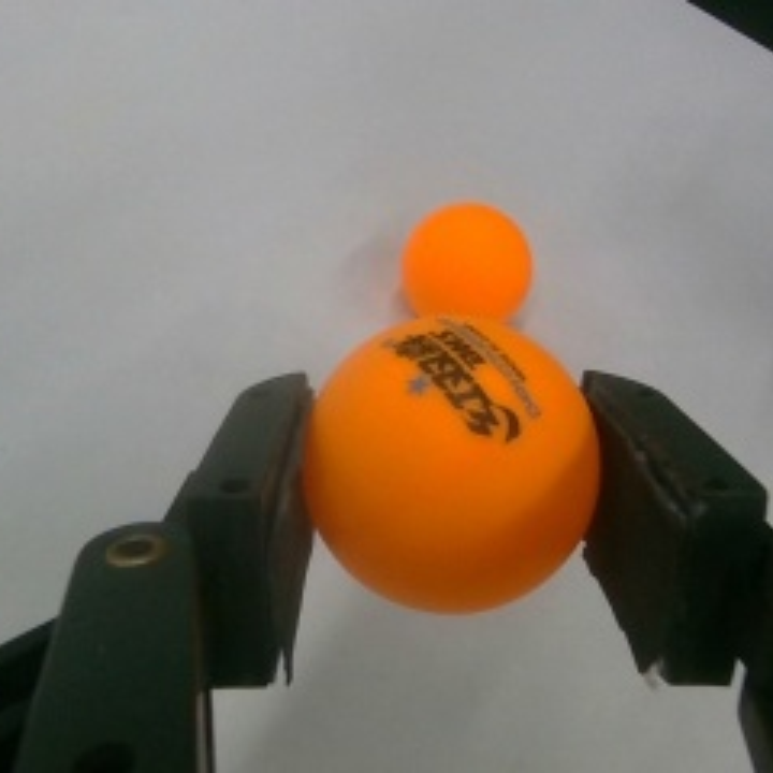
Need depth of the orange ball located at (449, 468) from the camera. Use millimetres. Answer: 68
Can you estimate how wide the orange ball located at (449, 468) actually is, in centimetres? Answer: 3.3
